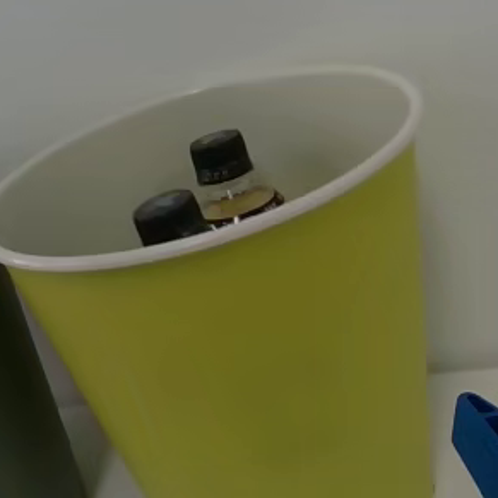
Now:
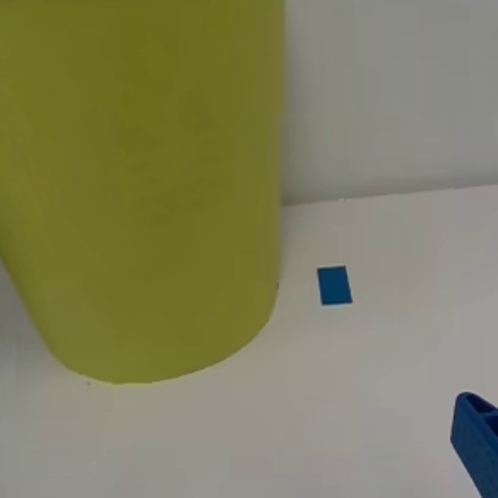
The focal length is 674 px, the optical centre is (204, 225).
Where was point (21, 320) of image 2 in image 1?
out of view
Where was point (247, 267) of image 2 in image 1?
[393, 495]
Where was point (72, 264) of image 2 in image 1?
out of view
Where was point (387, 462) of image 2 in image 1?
out of view
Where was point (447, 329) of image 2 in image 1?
out of view
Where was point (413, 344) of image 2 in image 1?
out of view
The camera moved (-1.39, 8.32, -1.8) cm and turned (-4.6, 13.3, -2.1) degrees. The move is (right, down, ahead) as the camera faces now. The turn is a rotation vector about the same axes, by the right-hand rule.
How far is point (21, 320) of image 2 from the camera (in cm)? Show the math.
In image 1: out of view, so can't triangulate
Estimated depth ≈ 43.6 cm
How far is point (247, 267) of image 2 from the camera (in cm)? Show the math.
In image 1: (393, 495)
Lens distortion: small
Corrected for the turn = (393, 495) rotated by (4.6, -13.3, 2.1) degrees = (221, 429)
Shift in y = 429 − 267 = 162 px
Pixels from centre = 429 − 225 = 204 px
Depth = (focal length × move down − pixels from centre × move ahead) / shift = (674 × 8.32 − 204 × (-1.8)) / 162 = (5607.68 − (-367.2)) / 162 = 5974.88 / 162 = 36.9 cm
